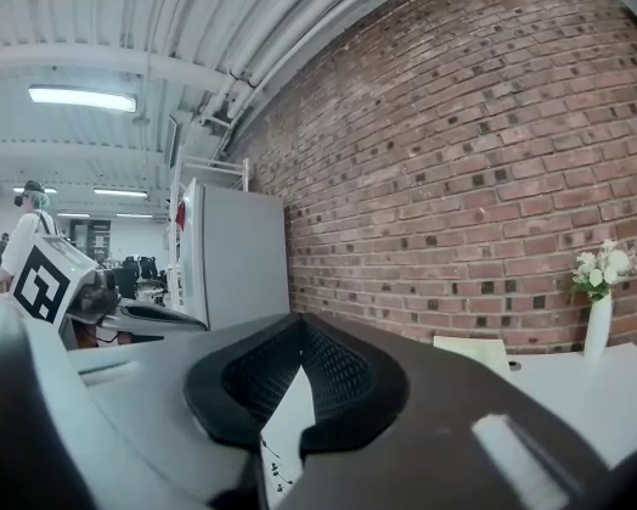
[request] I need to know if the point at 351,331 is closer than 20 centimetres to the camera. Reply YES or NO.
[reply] YES
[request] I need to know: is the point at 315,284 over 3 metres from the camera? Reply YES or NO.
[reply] NO
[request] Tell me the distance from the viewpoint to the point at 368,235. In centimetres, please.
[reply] 80.9 centimetres
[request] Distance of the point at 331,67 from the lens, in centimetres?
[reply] 82.3 centimetres
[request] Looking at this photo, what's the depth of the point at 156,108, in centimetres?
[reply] 133.8 centimetres
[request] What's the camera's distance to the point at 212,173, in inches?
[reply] 54.0 inches
